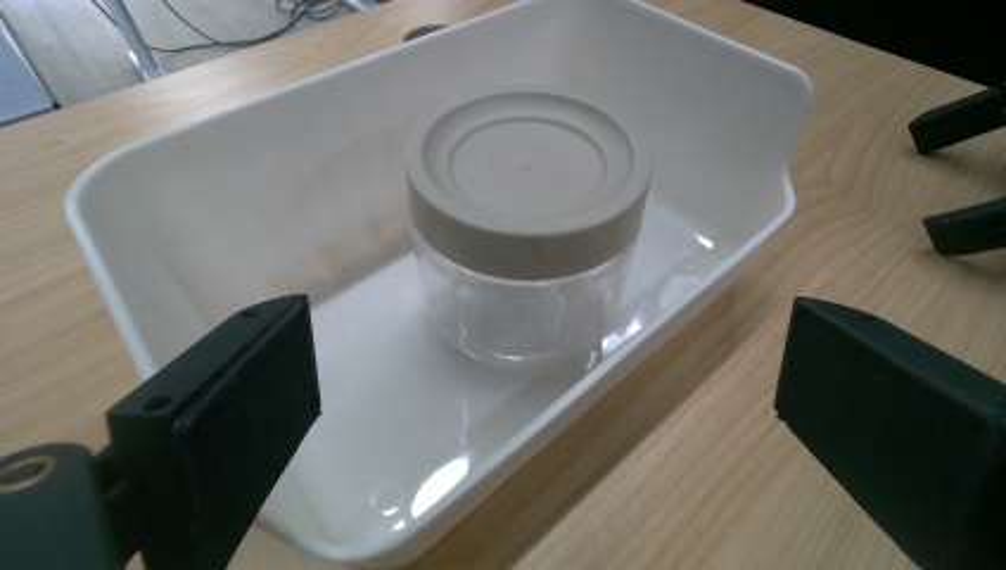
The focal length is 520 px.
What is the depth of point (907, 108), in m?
0.349
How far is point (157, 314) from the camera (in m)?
0.151
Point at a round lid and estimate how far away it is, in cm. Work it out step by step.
Position in the image: (530, 169)
Edges: (409, 185), (646, 185)
Apparent span = 646 − 409 = 237 px
Real span ≈ 7.1 cm
Depth = focal length × real span / apparent span = 520 × 7.1 / 237 = 15.6 cm
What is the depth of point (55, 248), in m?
0.264
